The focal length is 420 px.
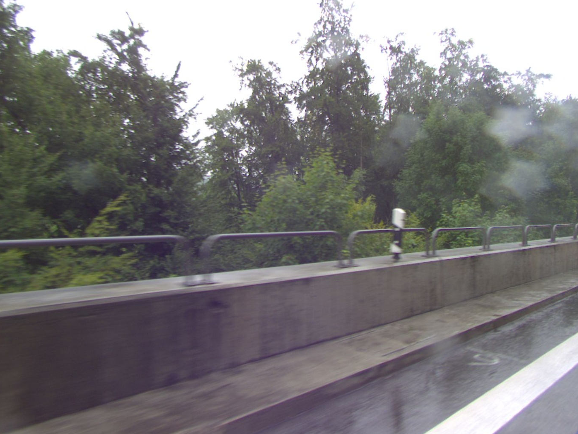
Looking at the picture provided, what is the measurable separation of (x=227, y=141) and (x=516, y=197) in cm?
1848

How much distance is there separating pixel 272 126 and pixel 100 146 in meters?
16.3

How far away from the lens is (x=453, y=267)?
6.50m

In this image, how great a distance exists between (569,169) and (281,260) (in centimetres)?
2694

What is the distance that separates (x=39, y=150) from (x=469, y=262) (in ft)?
42.2

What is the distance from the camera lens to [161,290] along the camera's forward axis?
16.1 meters

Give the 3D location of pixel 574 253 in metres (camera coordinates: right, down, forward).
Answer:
(7.06, 0.87, 11.08)

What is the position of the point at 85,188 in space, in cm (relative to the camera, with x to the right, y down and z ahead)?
(-688, -94, 1382)

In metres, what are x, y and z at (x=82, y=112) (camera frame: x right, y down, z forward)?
(-7.60, -3.69, 15.02)

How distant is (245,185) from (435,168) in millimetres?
13142

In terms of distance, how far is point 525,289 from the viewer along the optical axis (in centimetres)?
781

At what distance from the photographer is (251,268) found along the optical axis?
17327 millimetres

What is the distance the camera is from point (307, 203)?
15045mm

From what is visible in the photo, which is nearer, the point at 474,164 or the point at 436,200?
the point at 436,200

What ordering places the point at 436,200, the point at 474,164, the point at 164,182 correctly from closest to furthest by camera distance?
the point at 164,182
the point at 436,200
the point at 474,164

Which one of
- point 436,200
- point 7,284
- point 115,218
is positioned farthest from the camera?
point 436,200

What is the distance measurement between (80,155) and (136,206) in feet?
9.82

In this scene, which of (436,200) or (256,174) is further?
(256,174)

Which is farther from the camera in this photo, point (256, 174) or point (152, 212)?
point (256, 174)

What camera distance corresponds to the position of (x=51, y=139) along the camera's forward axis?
14389mm

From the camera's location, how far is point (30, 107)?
15059mm

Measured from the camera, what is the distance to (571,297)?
8.00m

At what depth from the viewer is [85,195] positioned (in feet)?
48.8
